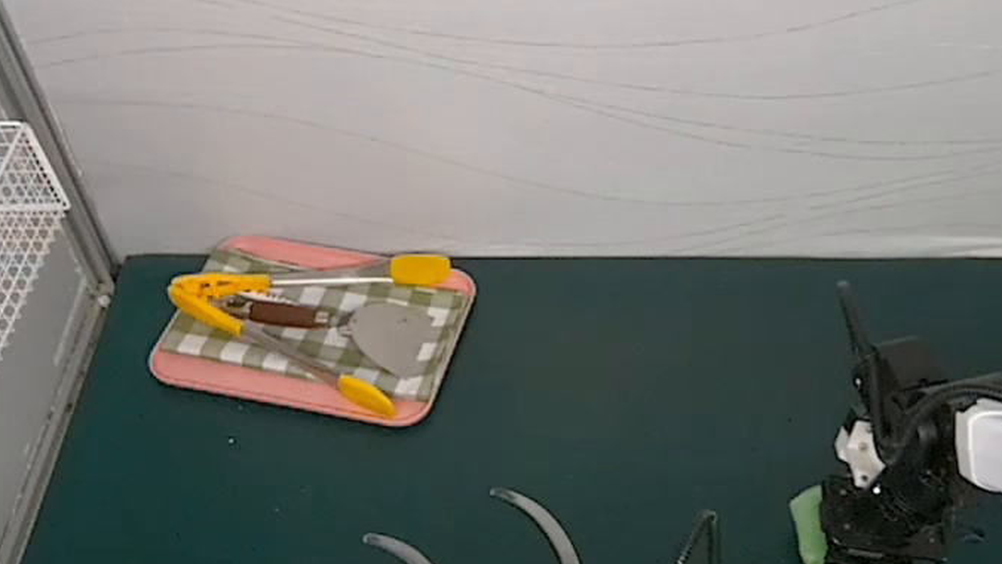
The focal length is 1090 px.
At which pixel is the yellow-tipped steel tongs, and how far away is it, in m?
(426, 270), 1.211 m
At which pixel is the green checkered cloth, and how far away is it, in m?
(291, 312), 1.171 m
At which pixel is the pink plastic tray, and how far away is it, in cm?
(364, 333), 114.5 cm
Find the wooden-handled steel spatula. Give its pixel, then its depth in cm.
(397, 339), 115.2 cm
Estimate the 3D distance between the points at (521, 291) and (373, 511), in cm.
31.0
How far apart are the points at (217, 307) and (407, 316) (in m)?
0.201
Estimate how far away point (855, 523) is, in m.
0.884
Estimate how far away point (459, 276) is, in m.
1.214
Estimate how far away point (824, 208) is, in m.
1.238
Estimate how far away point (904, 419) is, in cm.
75.6
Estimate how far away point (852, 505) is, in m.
0.893
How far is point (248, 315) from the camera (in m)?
1.159
